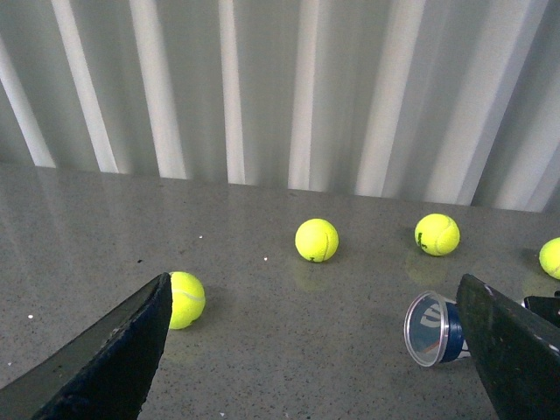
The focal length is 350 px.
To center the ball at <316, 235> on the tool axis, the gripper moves 47 millimetres right and 222 millimetres down.
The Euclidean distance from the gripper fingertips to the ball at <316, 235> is 429 millimetres.
